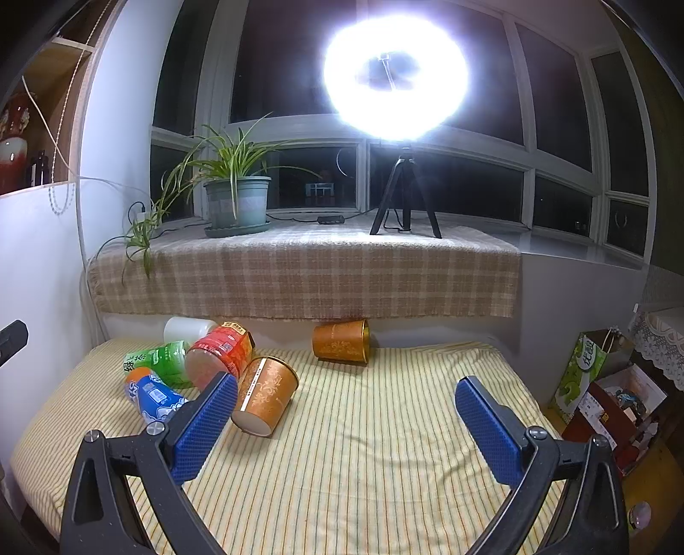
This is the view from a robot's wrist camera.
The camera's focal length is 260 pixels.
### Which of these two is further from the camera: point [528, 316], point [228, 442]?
point [528, 316]

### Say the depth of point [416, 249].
around 41 cm

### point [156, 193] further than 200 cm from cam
no

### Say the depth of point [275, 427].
around 29 cm

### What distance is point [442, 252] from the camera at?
around 41 cm

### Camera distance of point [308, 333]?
around 45 cm

